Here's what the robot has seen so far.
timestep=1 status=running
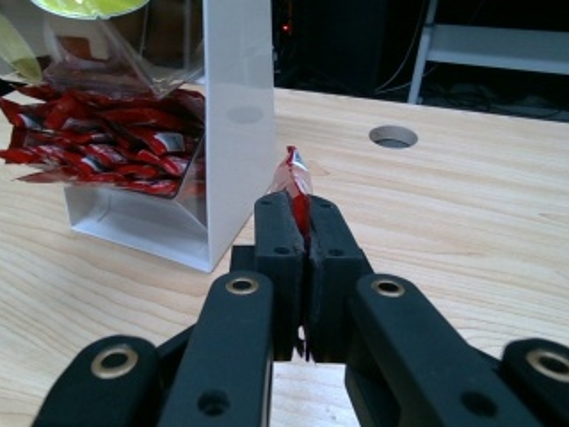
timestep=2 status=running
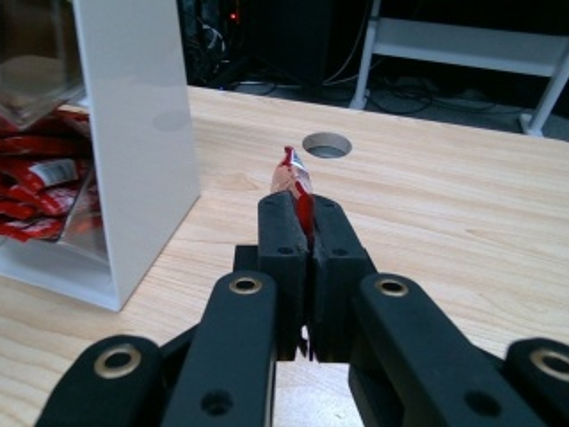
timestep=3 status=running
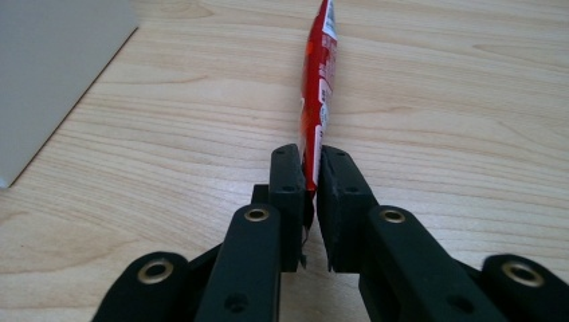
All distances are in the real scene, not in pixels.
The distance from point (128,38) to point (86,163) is 9.6 cm.
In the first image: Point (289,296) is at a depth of 8.1 cm.
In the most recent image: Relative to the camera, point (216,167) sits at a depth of 13.6 cm.
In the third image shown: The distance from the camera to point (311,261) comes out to 11.2 cm.
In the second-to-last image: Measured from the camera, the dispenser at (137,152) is 22.5 cm away.
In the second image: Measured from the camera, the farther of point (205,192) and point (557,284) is point (205,192).
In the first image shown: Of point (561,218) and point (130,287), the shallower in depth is point (130,287).
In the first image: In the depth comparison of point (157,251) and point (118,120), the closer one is point (118,120).
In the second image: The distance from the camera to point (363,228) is 30.7 cm.
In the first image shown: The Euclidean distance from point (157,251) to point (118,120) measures 11.4 cm.
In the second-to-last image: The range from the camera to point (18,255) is 27.2 cm.
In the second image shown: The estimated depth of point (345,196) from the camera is 33.6 cm.
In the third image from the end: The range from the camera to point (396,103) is 47.6 cm.
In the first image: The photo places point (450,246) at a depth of 29.2 cm.
